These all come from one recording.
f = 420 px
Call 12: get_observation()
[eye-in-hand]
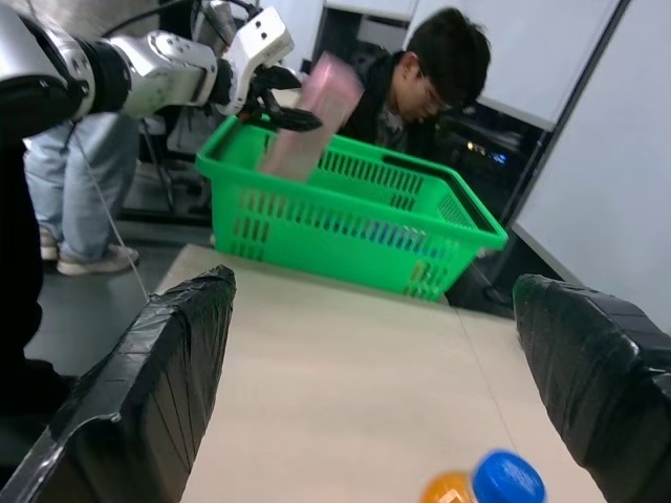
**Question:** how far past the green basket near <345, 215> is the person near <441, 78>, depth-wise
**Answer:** Around 44.0 centimetres

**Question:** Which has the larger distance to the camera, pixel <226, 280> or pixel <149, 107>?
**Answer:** Pixel <149, 107>

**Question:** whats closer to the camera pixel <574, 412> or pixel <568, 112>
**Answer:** Pixel <574, 412>

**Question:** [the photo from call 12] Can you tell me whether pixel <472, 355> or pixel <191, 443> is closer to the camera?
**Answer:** Pixel <191, 443>

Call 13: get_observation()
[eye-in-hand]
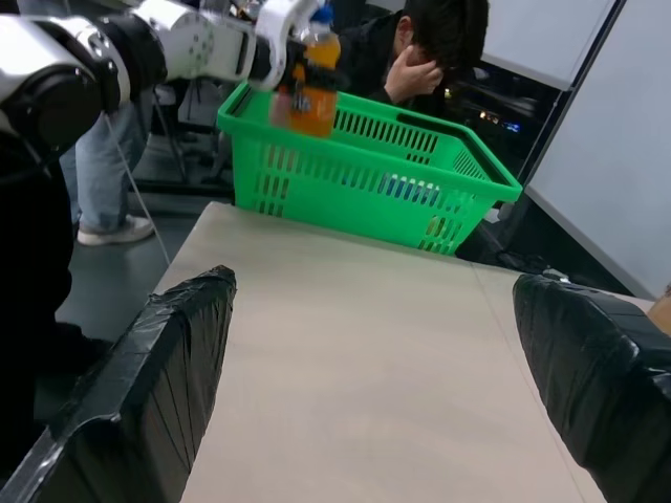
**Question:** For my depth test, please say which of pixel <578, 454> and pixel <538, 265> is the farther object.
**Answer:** Pixel <538, 265>

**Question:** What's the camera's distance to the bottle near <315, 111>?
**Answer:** Around 50.8 centimetres

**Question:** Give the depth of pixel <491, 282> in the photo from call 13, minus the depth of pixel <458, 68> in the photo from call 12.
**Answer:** -38.3 centimetres

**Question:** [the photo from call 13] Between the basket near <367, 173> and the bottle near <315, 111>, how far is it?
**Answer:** Around 10.2 centimetres

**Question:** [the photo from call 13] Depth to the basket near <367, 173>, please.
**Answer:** Around 53.7 centimetres

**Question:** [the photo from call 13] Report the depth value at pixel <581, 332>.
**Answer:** Around 7.5 centimetres

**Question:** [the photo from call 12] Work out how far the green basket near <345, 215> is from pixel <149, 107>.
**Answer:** Around 25.0 centimetres

